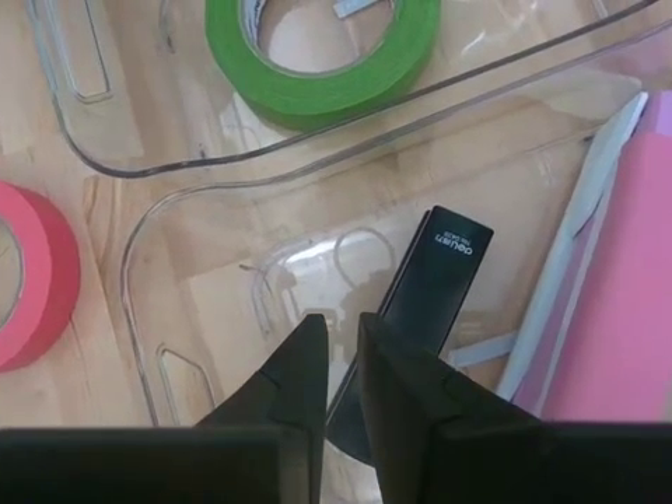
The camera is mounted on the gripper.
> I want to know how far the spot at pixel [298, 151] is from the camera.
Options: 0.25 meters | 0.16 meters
0.25 meters
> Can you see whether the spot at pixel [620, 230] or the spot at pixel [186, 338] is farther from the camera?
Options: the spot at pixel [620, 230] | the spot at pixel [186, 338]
the spot at pixel [186, 338]
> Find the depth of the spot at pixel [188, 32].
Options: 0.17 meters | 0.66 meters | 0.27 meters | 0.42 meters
0.27 meters
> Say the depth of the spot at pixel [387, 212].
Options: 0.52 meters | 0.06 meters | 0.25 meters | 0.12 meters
0.25 meters
